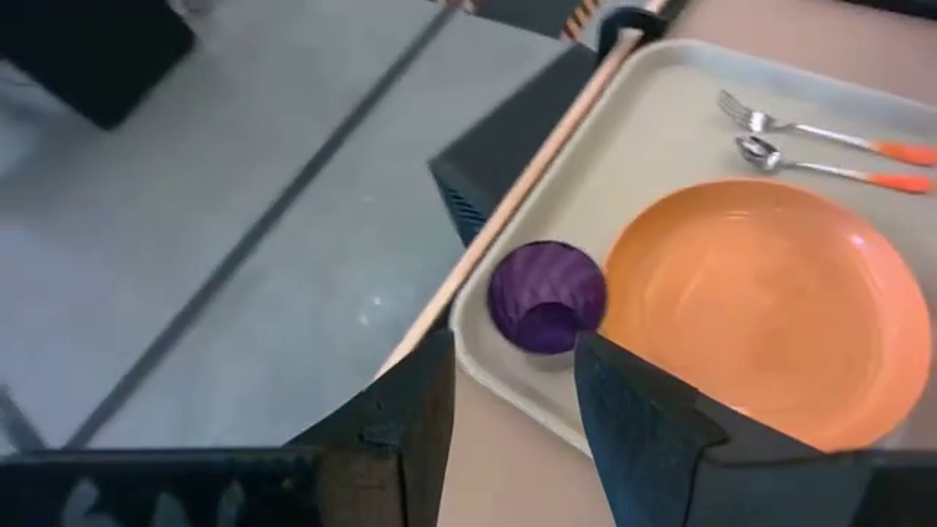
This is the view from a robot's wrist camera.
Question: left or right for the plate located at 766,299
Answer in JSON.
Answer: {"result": "right"}

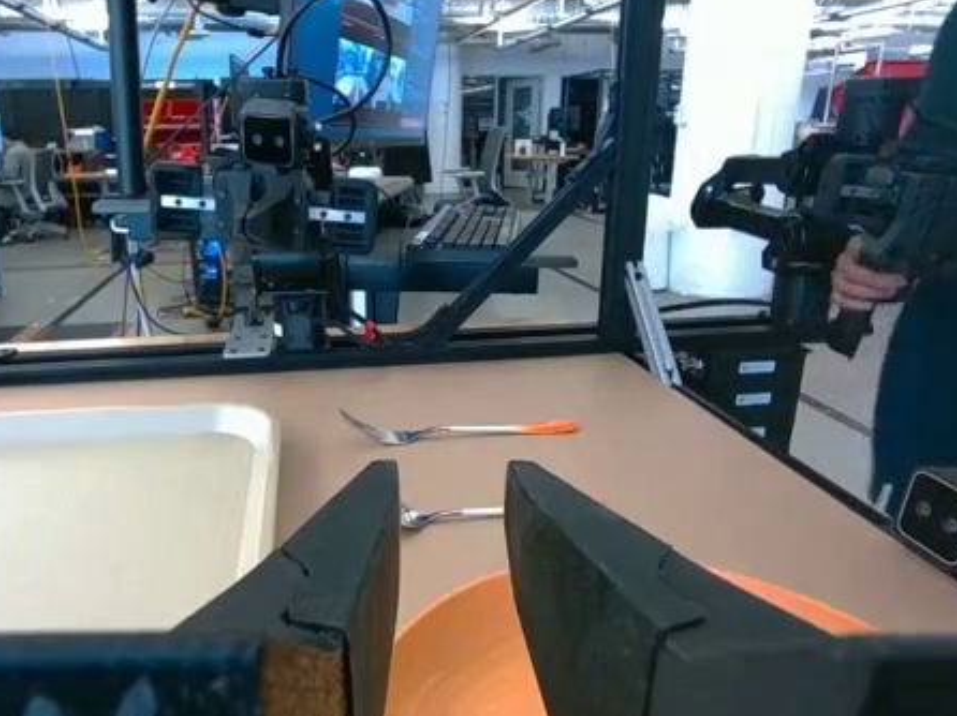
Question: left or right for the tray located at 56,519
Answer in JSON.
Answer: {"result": "left"}

